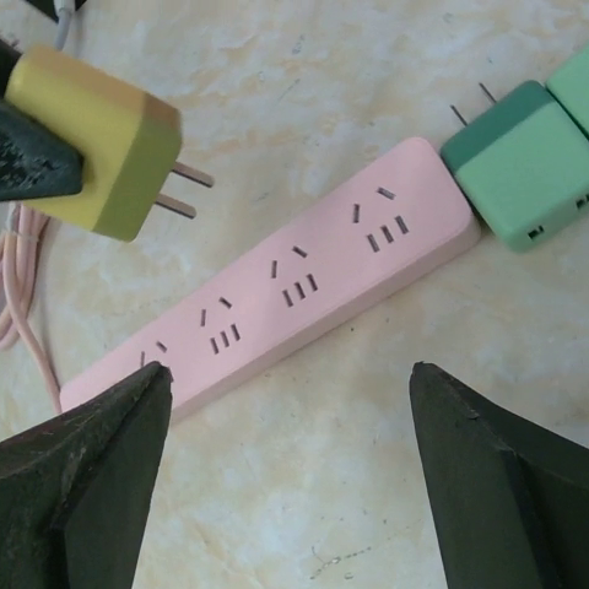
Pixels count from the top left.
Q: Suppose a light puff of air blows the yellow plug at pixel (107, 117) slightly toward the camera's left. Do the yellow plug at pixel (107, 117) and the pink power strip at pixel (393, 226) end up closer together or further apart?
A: Further apart.
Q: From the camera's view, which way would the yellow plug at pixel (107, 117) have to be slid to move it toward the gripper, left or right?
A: Right.
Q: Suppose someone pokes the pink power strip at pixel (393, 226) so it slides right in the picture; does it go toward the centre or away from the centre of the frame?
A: Away from the centre.
